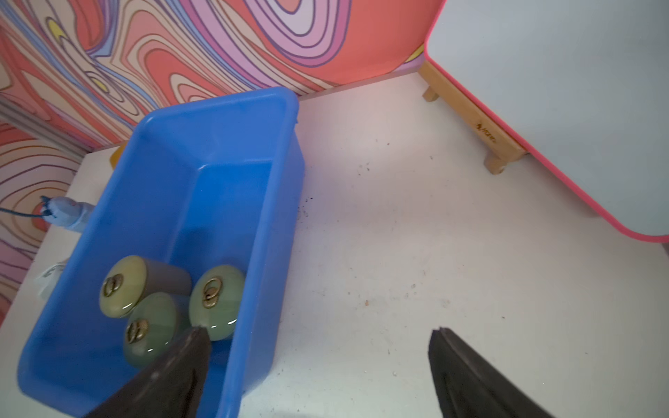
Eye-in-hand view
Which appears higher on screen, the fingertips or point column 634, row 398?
the fingertips

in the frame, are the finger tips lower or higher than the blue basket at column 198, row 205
lower

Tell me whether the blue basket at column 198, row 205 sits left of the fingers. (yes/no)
yes

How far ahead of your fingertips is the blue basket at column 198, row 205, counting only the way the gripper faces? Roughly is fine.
approximately 14 in

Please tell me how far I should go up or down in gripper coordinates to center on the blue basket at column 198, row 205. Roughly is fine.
4 in down

